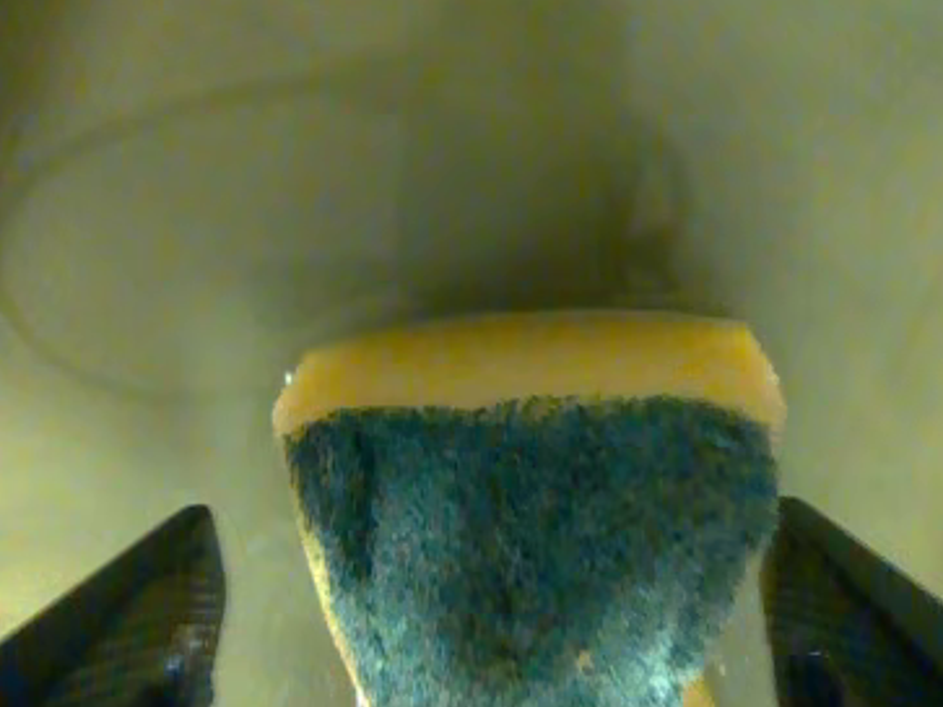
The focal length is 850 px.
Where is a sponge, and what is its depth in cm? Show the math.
Location: (533, 479)
Endpoints: (300, 514), (775, 514)
Size in pixels = 775 - 300 = 475 px
Real size ≈ 4.7 cm
Depth = focal length × real size / size in pixels = 850 × 4.7 / 475 = 8.4 cm
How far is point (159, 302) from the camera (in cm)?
10.7
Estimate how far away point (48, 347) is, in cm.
10.8
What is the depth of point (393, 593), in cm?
8.3
